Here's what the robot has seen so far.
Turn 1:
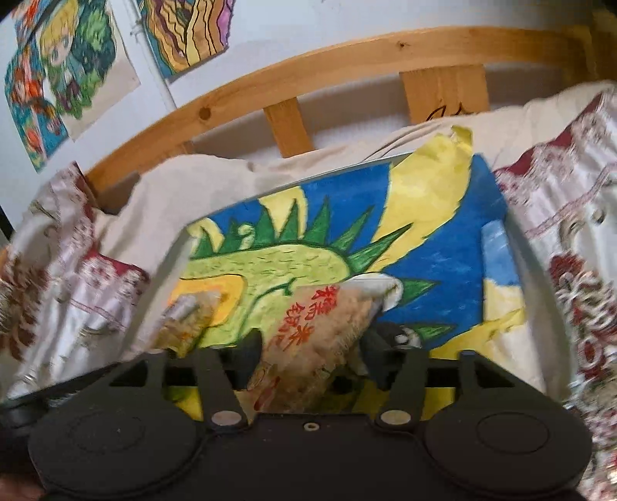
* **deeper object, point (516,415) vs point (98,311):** Point (98,311)
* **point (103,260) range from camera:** 0.312 m
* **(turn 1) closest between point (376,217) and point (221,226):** Point (376,217)
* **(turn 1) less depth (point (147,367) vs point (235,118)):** Point (147,367)
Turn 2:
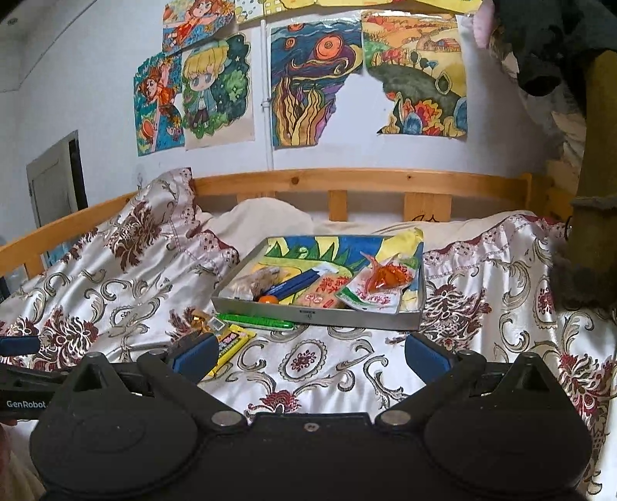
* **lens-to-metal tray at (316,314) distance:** 0.423 m
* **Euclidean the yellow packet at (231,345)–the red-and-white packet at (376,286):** 0.239 m
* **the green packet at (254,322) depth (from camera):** 0.455 m
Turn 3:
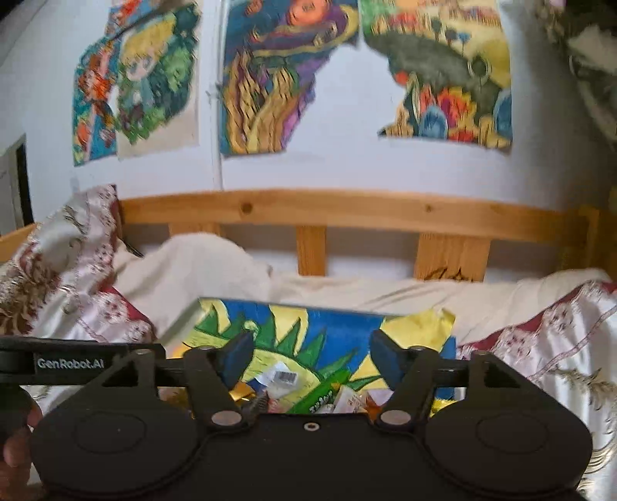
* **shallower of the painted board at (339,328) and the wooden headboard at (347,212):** The painted board
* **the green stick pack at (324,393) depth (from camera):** 0.257 m
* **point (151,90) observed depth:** 0.472 m
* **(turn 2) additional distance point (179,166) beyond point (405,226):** 0.231 m
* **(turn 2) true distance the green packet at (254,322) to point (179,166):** 0.673 m
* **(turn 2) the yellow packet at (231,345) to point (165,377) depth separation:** 0.331 m
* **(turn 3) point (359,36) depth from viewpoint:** 0.363 m
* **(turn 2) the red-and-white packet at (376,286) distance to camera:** 0.446 m
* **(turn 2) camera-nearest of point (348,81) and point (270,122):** Point (348,81)
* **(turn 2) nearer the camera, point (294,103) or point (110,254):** Point (110,254)
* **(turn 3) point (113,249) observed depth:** 0.466 m
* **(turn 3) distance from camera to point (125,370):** 0.072 m
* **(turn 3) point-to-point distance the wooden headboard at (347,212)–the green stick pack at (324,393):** 0.259 m
